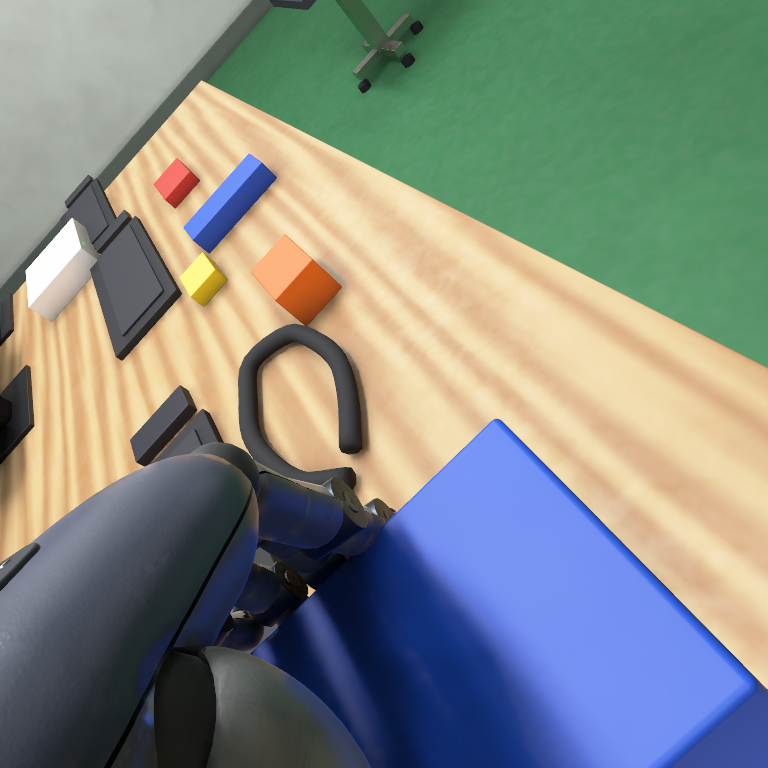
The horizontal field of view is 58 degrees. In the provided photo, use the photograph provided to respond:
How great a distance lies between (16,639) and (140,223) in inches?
62.20

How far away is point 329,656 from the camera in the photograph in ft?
0.590

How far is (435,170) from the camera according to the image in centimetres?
237.9

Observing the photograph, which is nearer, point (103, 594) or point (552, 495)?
point (103, 594)

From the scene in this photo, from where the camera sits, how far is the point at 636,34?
6.819ft

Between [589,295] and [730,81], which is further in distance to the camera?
[730,81]

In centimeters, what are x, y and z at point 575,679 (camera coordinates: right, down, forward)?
(3.8, 5.9, 13.9)

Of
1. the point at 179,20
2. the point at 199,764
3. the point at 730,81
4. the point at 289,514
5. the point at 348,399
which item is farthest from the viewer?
the point at 179,20

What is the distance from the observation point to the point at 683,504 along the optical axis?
479 millimetres

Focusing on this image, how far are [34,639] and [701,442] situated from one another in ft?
1.611

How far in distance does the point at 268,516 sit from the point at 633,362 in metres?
0.476

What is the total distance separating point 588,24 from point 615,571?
2.519 meters

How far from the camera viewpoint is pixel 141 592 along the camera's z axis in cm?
9.4

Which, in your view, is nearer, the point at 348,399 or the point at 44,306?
the point at 348,399

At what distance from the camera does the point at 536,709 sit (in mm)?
140

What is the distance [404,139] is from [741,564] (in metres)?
2.434

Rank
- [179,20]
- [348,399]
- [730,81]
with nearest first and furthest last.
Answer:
[348,399] < [730,81] < [179,20]

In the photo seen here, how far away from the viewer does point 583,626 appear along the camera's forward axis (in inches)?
5.65

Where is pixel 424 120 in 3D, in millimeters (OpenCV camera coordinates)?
(152, -989, 2614)

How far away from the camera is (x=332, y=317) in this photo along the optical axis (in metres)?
0.876

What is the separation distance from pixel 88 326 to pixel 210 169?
16.25 inches

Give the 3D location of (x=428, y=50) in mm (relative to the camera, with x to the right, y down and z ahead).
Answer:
(186, -1395, 2913)

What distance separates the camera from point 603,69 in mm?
2089
